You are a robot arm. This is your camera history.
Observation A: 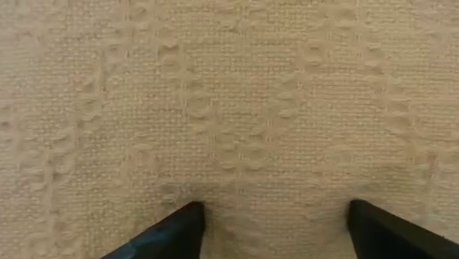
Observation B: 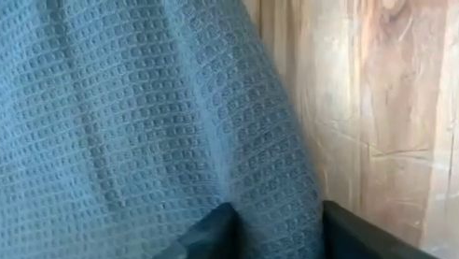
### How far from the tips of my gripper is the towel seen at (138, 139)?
6.6 cm

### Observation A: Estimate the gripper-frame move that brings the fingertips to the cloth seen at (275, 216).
Left 0.1 cm; up 0.4 cm; back 0.4 cm

